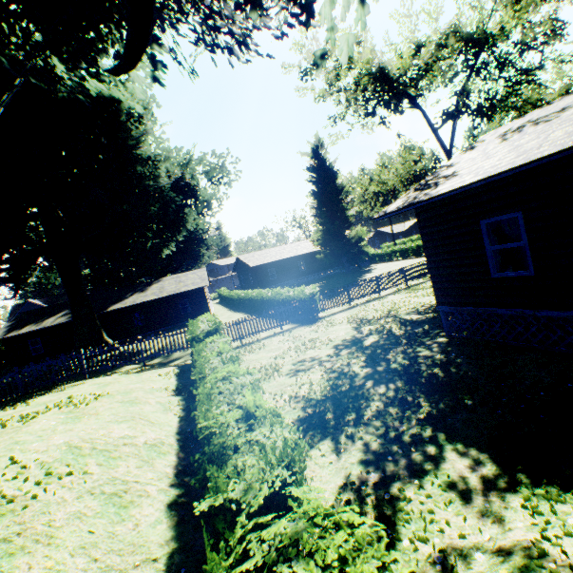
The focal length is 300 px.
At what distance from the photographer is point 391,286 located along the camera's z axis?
21352 mm

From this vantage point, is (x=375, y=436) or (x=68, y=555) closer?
(x=68, y=555)

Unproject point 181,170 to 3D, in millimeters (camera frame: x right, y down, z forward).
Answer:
(-10206, -11344, 29653)

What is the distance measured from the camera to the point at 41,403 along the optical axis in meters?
10.0

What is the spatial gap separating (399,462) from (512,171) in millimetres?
6027

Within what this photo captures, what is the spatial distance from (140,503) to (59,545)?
1.21 metres

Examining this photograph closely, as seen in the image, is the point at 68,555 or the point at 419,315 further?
the point at 419,315

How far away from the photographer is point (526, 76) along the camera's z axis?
55.4 ft

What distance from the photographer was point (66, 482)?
5.37 m

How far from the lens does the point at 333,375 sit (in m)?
9.49

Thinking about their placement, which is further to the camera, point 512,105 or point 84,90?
point 512,105

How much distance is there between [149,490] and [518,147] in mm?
10771

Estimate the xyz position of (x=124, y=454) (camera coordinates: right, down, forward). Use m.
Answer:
(-3.41, 3.53, 6.47)

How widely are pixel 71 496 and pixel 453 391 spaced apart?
766cm

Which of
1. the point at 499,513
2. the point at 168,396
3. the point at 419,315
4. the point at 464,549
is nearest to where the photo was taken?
the point at 464,549

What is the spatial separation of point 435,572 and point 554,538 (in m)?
1.29

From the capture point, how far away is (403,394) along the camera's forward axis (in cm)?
731

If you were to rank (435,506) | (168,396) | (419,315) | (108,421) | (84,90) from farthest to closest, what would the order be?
(419,315), (168,396), (108,421), (84,90), (435,506)

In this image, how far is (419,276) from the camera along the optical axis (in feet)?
73.5

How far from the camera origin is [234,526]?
3382mm

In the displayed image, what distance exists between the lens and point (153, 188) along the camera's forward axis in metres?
22.1

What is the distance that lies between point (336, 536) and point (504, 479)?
11.4ft

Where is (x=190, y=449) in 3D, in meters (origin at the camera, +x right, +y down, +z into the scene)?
(-2.25, 3.85, 7.24)
